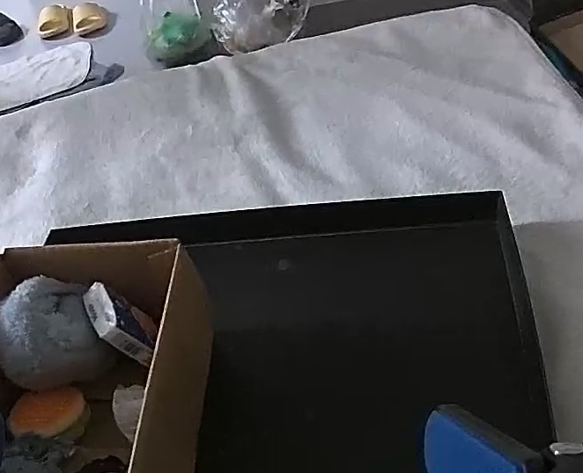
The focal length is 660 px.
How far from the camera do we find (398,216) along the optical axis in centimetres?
52.7

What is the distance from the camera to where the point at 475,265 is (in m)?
0.50

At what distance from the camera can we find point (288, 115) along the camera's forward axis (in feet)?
2.26

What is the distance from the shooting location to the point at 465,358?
44.0 centimetres

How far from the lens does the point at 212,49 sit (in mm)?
1617

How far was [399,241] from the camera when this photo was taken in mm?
524

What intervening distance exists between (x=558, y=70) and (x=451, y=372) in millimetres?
399

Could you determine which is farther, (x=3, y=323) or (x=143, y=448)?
(x=3, y=323)

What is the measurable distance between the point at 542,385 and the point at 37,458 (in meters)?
0.34

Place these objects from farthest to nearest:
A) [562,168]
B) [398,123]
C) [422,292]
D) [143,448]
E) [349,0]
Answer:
1. [349,0]
2. [398,123]
3. [562,168]
4. [422,292]
5. [143,448]

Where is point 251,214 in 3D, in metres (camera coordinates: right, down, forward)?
(-0.033, -0.018, 0.536)

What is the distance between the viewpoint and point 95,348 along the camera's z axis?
1.376ft

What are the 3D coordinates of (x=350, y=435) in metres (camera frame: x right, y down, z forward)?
(0.040, 0.130, 0.413)

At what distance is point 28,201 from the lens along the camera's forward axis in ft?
2.17

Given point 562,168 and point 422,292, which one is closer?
point 422,292

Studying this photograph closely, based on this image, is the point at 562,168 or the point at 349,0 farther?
the point at 349,0

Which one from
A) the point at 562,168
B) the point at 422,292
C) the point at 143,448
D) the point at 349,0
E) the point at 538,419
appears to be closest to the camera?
the point at 143,448

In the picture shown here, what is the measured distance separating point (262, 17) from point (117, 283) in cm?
126.5

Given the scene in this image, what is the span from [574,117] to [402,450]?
382 mm

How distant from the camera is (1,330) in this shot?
40.1cm

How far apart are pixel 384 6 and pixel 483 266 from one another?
134.2cm

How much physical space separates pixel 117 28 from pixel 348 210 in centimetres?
163.0

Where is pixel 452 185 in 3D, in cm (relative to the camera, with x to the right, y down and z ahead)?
(14.4, -4.6, 57.3)
